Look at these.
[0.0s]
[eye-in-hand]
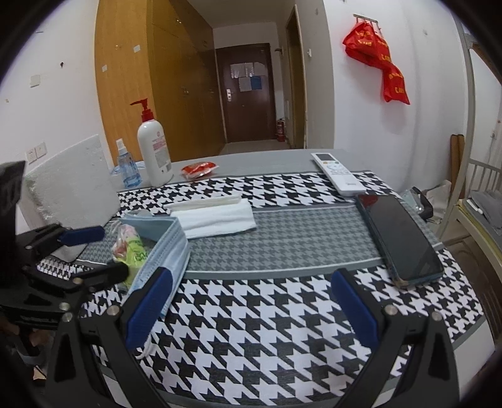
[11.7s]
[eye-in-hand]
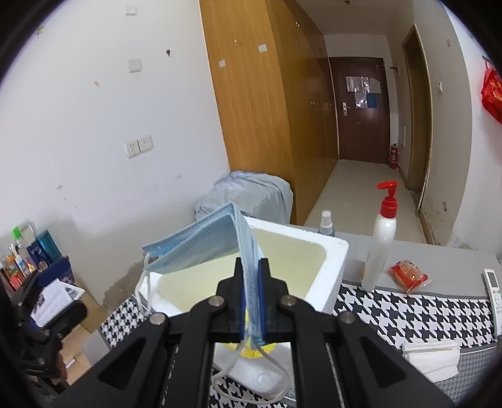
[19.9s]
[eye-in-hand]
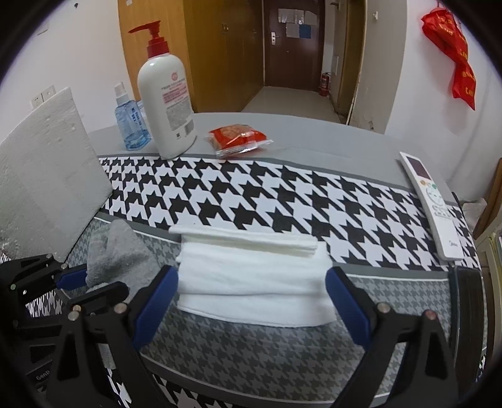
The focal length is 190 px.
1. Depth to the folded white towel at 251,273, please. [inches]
5.3
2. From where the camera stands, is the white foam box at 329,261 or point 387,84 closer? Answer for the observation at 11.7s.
white foam box at 329,261
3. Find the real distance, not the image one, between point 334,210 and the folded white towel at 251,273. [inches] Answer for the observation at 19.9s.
4.3
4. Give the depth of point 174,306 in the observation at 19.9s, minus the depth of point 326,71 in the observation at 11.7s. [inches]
-84.7
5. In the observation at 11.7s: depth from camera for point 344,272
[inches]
13.5
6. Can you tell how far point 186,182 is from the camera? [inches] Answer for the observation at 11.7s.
51.2
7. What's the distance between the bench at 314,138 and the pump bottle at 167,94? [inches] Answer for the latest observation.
8.7
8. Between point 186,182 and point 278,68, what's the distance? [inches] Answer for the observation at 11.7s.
40.3
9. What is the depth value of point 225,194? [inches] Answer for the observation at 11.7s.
54.3
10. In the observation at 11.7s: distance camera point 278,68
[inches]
39.5
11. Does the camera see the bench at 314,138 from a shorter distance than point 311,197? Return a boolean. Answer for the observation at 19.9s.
false
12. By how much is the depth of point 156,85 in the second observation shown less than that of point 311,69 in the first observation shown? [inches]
13.8
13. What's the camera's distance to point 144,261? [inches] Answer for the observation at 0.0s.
6.2
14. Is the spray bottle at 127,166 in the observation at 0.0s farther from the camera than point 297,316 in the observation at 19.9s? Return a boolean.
true
